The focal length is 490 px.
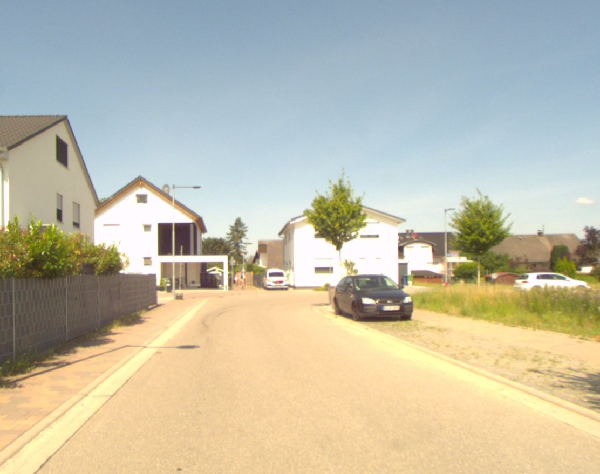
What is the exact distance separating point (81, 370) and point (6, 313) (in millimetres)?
1559

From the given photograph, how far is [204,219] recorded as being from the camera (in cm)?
4372

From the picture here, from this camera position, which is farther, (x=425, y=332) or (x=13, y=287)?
(x=425, y=332)

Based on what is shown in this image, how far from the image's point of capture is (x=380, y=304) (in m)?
15.0

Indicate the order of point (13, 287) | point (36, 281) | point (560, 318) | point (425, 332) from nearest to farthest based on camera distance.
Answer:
point (13, 287) → point (36, 281) → point (425, 332) → point (560, 318)

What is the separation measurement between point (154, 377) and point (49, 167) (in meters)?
16.9

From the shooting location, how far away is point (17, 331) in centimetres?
753

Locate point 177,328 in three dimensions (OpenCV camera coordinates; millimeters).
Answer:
(-3773, 2748, 14320)

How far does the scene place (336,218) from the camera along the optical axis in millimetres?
21280

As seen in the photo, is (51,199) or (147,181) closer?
(51,199)

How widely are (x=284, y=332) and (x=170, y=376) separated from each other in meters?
6.38

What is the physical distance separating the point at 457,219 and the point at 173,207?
73.9ft

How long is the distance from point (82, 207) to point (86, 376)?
20947 mm

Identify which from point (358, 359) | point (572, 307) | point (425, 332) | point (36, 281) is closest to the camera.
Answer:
point (36, 281)

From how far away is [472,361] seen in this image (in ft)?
29.8

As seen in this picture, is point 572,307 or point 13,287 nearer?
point 13,287

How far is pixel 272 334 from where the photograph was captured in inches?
525

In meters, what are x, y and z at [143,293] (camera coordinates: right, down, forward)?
(-6.22, 2.19, 18.48)

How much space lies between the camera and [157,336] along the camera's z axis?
1218cm

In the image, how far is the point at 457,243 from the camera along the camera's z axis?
33.0m

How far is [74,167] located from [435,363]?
21.9 m

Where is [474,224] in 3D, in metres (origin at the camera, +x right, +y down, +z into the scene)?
(10.55, -0.65, 32.73)

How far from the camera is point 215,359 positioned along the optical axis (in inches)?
360
